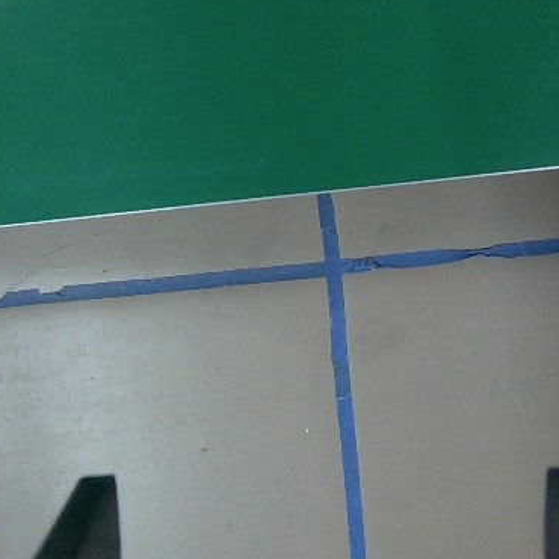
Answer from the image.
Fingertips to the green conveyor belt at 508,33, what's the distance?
Distance is 29.9 centimetres.

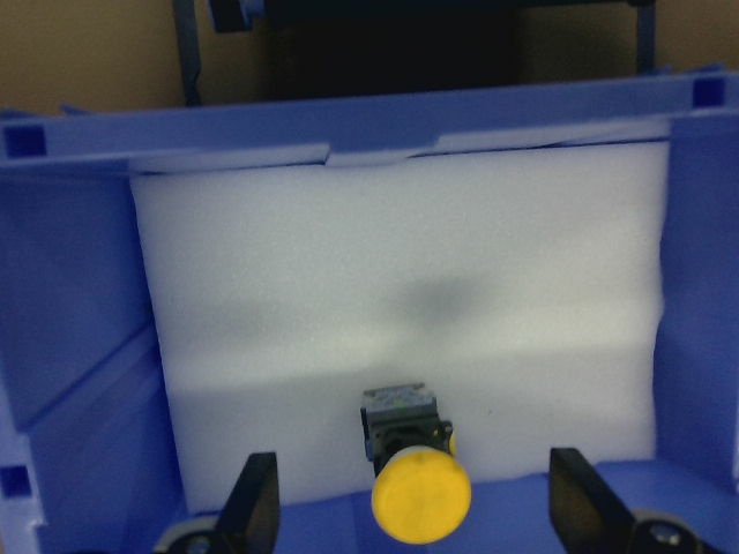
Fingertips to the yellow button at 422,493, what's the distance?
Distance is 5.2 centimetres.

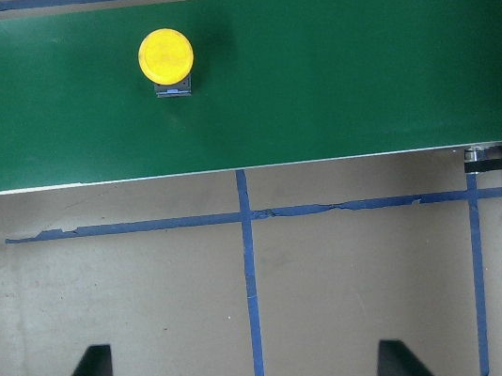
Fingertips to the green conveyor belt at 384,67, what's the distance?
Distance is 31.0 centimetres.

